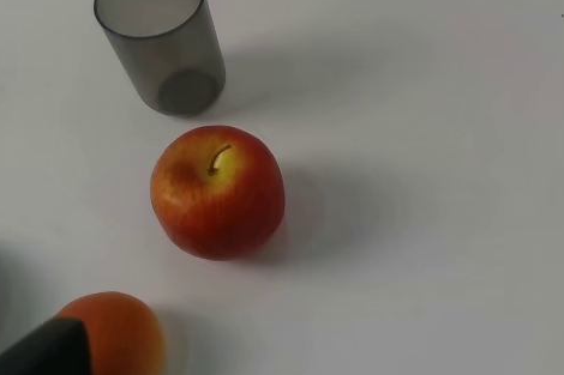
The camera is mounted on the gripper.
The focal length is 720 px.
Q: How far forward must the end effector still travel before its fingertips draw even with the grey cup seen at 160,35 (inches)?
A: Estimated 13 inches.
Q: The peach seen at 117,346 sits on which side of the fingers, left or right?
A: Left, judging by the image.
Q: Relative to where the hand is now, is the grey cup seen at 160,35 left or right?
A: Pretty sure it's left.
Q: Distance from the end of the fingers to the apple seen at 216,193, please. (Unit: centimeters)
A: Around 30 centimeters, I'd say.
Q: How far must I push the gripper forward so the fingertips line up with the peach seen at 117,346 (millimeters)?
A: Looks like 222 millimeters.
